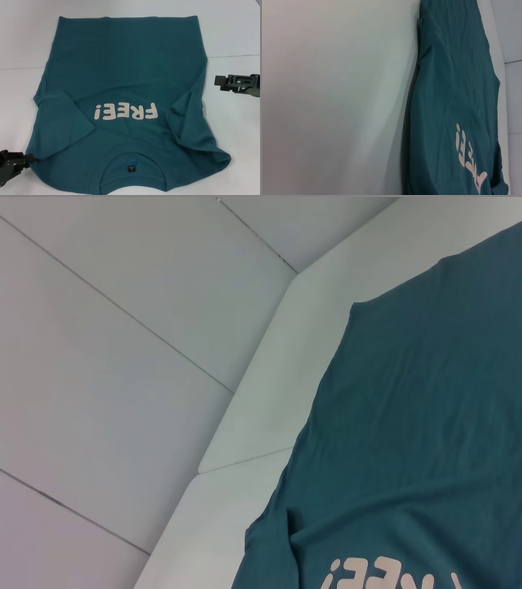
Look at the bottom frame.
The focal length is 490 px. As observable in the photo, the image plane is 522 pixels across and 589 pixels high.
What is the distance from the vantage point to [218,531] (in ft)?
2.45

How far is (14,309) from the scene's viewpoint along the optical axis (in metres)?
0.90

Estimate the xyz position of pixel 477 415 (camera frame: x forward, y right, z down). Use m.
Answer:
(0.461, 0.196, 0.018)

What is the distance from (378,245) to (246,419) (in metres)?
0.42

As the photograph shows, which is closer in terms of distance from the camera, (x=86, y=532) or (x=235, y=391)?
(x=86, y=532)

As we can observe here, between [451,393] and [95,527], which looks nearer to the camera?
[451,393]

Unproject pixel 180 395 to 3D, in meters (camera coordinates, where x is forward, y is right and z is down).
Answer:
(1.044, -0.180, 0.001)

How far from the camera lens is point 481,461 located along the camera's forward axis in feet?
1.39

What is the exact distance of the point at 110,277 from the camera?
3.304 ft

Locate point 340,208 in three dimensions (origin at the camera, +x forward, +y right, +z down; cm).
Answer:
(106.7, 16.0, -40.0)

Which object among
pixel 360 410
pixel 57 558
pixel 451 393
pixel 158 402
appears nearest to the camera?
pixel 451 393

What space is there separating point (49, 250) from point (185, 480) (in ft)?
1.71

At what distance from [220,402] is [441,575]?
755mm

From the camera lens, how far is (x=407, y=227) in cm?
88.5

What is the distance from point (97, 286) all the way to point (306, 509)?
25.75 inches

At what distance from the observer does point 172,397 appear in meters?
1.03

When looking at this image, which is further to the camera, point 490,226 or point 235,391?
point 235,391

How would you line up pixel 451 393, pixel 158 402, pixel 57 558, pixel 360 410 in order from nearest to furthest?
pixel 451 393 → pixel 360 410 → pixel 57 558 → pixel 158 402

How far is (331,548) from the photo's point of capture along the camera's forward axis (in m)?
0.51

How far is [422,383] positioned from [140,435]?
0.60 meters

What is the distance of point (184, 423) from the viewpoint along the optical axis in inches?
40.83

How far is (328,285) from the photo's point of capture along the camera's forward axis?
1037mm

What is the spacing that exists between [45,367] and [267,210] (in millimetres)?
592
